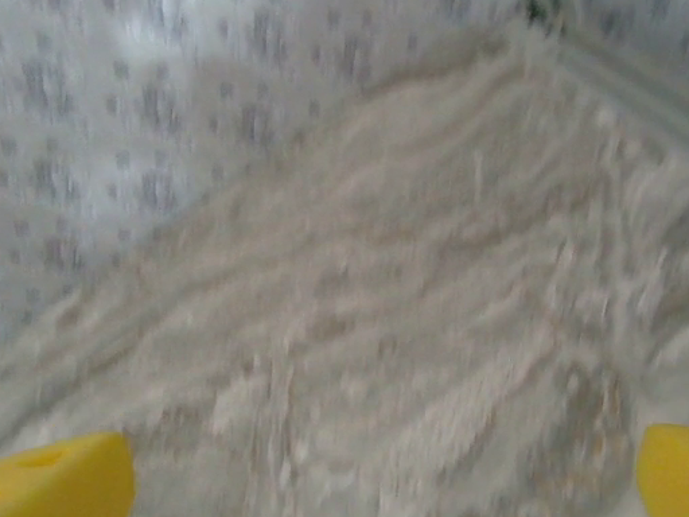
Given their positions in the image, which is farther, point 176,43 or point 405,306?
point 176,43

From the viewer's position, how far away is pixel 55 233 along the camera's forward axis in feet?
1.702

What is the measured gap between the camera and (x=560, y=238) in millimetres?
339

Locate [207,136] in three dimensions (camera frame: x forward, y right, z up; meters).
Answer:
(0.503, -0.128, 0.115)

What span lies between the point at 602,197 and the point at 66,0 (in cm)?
41.4

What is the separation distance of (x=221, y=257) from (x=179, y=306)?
56 millimetres

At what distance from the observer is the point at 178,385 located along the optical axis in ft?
1.379

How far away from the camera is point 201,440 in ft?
1.252

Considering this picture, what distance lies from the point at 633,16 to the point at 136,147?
45.1cm

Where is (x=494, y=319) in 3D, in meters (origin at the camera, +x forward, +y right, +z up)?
(0.329, 0.095, -0.039)

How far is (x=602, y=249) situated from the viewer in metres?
0.322

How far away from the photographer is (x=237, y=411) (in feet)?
1.250

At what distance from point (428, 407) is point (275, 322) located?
147 mm

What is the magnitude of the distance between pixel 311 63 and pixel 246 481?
358 mm

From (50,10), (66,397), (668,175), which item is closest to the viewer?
(668,175)

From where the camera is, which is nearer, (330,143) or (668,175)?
(668,175)

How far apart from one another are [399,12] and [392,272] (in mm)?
258

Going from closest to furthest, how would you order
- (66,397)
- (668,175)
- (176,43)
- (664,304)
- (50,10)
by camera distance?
1. (664,304)
2. (668,175)
3. (50,10)
4. (176,43)
5. (66,397)

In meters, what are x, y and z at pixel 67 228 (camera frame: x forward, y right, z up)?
(0.519, -0.264, 0.029)

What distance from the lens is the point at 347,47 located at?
0.490 metres

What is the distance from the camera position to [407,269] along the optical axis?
0.382 m

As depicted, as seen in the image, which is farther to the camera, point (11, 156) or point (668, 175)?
point (11, 156)

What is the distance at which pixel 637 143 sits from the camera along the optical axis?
35.3 cm
